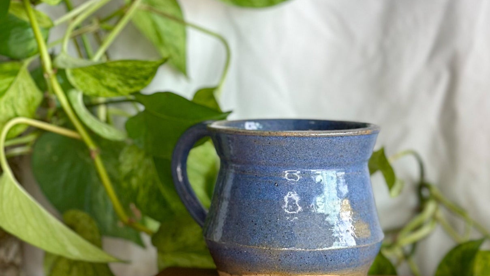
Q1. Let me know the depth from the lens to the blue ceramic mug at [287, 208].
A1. 63.9 cm

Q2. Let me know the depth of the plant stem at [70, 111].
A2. 73.4 cm

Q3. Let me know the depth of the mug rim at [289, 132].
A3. 62.9 cm

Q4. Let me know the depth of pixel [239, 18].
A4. 85.4 cm

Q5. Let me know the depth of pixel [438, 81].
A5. 84.6 cm

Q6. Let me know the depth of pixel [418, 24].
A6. 84.0 cm

